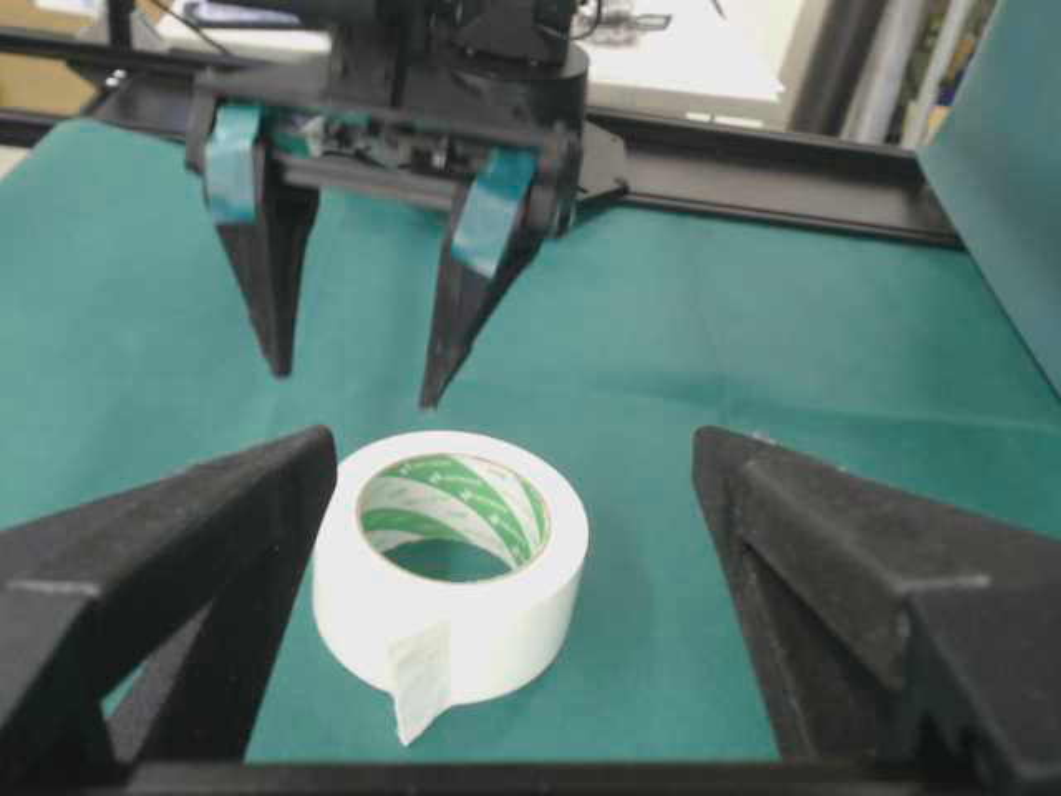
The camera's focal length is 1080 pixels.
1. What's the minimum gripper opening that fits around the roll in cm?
12 cm.
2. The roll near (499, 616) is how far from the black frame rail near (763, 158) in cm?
66 cm.
